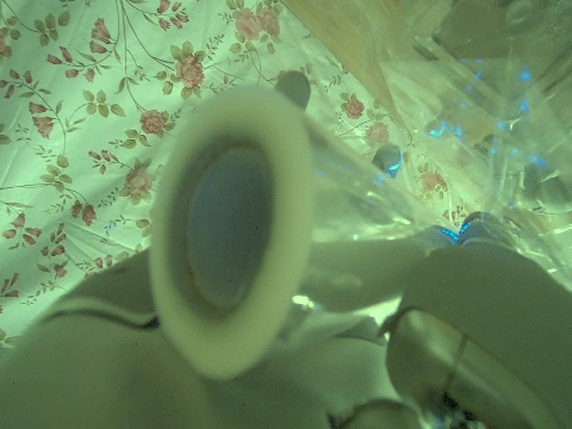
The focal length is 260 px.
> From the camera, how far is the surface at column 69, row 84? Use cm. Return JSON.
{"answer_cm": 57.6}
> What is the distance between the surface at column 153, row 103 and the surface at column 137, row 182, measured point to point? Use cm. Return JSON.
{"answer_cm": 16.1}
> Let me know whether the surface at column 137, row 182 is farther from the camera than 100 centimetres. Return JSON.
{"answer": false}
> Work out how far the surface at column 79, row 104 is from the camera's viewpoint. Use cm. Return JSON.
{"answer_cm": 59.0}
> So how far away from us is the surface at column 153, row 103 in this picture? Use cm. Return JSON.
{"answer_cm": 62.0}
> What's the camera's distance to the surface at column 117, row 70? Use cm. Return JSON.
{"answer_cm": 59.3}
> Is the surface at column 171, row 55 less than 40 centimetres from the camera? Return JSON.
{"answer": false}
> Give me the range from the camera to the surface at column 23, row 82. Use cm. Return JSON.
{"answer_cm": 56.8}
